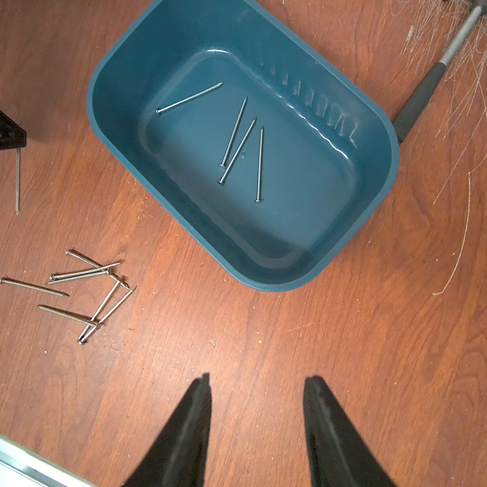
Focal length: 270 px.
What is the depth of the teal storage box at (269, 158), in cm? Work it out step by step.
Physical span ≈ 24.4 cm
Opposite edges: (127, 30), (354, 234)
Apparent span = √((354 - 127)² + (234 - 30)²) = 305 px
Depth = focal length · physical span / apparent span = 270 · 24.4 / 305 = 21.6 cm
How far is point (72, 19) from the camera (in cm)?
30.1
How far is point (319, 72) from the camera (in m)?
0.218
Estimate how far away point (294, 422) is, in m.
0.251
